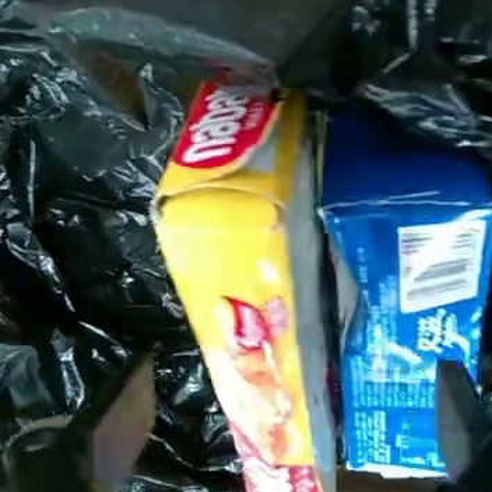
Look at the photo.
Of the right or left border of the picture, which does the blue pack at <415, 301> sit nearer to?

Right

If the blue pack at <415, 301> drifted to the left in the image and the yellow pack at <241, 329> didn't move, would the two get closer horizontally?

Yes

